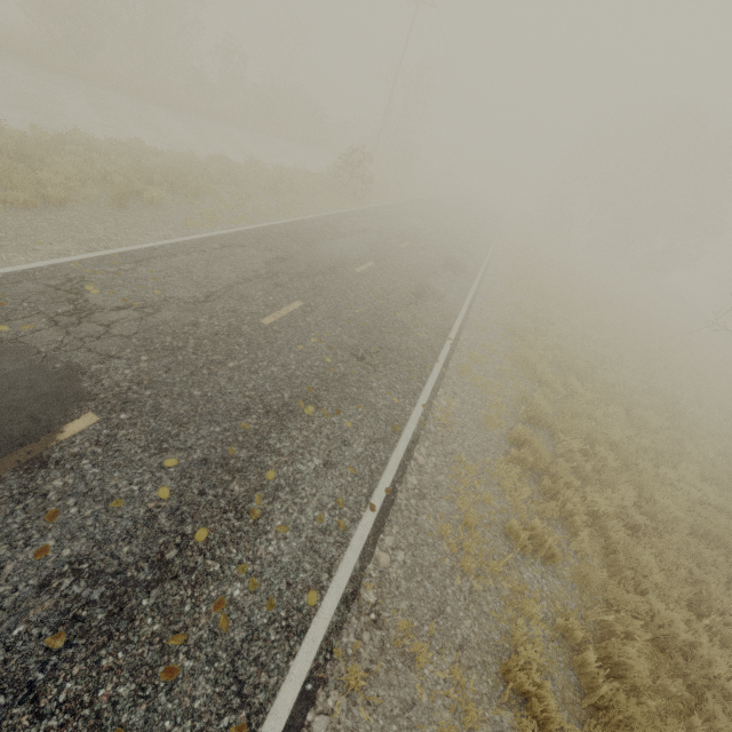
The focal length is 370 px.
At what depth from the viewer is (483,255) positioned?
21594mm

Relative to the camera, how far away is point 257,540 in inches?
165

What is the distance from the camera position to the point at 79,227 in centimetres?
837

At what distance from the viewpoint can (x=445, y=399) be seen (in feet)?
27.1

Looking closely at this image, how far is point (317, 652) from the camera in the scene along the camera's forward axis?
3.66 metres

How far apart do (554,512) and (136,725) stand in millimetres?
6264

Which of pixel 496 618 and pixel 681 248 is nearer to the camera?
pixel 496 618

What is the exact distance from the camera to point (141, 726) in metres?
2.81

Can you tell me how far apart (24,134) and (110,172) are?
11.9 ft

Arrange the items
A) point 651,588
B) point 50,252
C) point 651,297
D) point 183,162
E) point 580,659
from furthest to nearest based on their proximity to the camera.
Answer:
point 651,297
point 183,162
point 50,252
point 651,588
point 580,659

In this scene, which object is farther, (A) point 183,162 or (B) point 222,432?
(A) point 183,162

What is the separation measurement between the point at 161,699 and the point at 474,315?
12711 mm

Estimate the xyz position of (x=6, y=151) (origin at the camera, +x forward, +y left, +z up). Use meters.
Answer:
(9.49, 9.33, 5.56)

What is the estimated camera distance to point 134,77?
25000 millimetres

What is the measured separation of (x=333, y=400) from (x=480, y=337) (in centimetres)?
717

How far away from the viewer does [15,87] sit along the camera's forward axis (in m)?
15.6

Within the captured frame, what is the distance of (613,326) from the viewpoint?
18.6 m

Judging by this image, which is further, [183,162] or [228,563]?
[183,162]

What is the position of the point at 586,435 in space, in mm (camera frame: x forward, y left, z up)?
(8789, -5287, -1662)

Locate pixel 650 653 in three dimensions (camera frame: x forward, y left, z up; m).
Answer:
(5.14, -4.00, -4.04)

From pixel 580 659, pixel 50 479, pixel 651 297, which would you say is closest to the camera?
pixel 50 479
